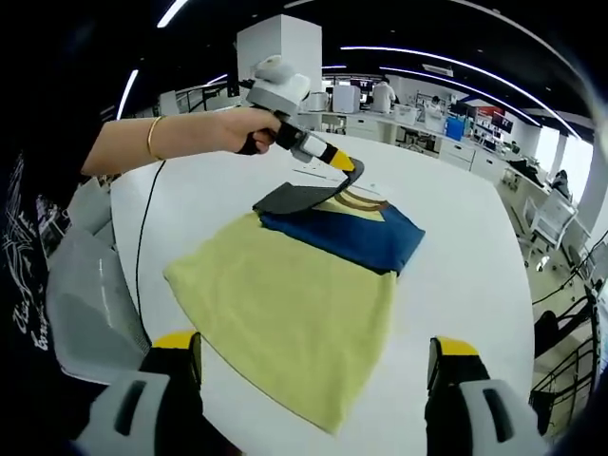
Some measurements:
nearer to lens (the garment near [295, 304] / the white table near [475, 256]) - the garment
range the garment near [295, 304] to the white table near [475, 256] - 366 millimetres
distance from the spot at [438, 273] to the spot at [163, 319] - 452 millimetres
